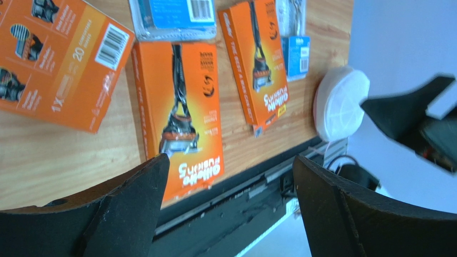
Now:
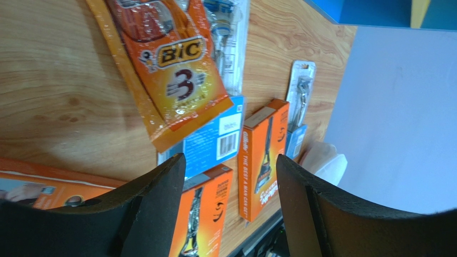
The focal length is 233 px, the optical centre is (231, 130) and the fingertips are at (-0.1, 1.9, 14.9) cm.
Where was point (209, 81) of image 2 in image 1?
out of view
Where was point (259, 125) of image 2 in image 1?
[237, 5]
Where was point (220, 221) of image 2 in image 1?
[214, 100]
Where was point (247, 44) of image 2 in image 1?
out of view
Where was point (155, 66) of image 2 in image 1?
out of view
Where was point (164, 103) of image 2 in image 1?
out of view
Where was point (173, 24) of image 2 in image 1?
out of view
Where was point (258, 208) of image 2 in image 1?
[265, 113]
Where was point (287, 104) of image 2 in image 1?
out of view
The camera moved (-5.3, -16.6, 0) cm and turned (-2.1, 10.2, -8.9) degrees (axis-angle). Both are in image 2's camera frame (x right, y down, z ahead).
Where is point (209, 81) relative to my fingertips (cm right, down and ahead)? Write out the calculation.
In image 1: out of view, so can't triangulate
Estimated depth ≈ 16.7 cm
Right of the camera = (x − centre x) × depth ÷ focal length = (209 − 231) × 16.7 ÷ 233 = -1.6 cm
Down from the camera = (y − centre y) × depth ÷ focal length = (81 − 130) × 16.7 ÷ 233 = -3.5 cm
From the fingertips = (right, down, depth) − fingertips = (-1.6, -3.5, 16.7) − (-0.1, 1.9, 14.9) = (-1.5, -5.4, 1.8) cm
Would the fingertips close on that exact spot? no
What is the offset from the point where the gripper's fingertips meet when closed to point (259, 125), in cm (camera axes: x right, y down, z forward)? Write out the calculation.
In image 1: (237, 5)
Lens distortion: small
With the camera's turn undone = (237, 5) rotated by (2.1, -10.2, 8.9) degrees = (216, -7)
Shift in y = -7 − 125 = -132 px
Pixels from centre = -7 − 130 = -137 px
Depth = (focal length × move down − pixels from centre × move ahead) ÷ shift = (233 × (-16.6) − (-137) × 0) ÷ (-132) = (-3867.8 − 0) ÷ (-132) = -3867.8 ÷ (-132) = 29.3 cm
Right of the camera = (x − centre x) × depth ÷ focal length = (259 − 231) × 29.3 ÷ 233 = 3.5 cm
Down from the camera = (y − centre y) × depth ÷ focal length = (125 − 130) × 29.3 ÷ 233 = -0.6 cm
From the fingertips = (right, down, depth) − fingertips = (3.5, -0.6, 29.3) − (-0.1, 1.9, 14.9) = (3.6, -2.5, 14.4) cm
Would the fingertips close on that exact spot? no
